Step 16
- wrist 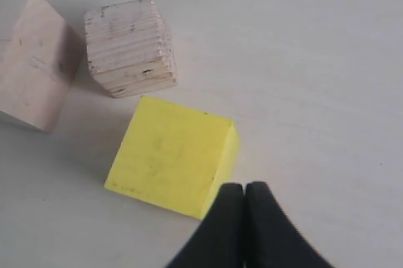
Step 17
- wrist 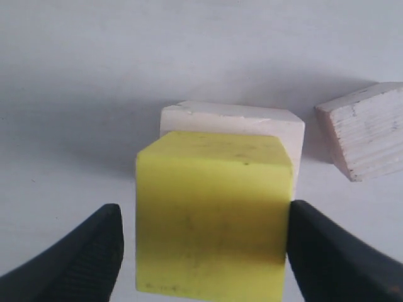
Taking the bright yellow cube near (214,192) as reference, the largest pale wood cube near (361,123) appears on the right side in the photo.
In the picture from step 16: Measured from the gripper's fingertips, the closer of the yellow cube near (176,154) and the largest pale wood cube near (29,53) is the yellow cube.
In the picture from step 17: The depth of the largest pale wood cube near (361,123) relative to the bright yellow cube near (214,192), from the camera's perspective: farther.
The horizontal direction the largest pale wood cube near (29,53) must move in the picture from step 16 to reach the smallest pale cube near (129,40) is right.
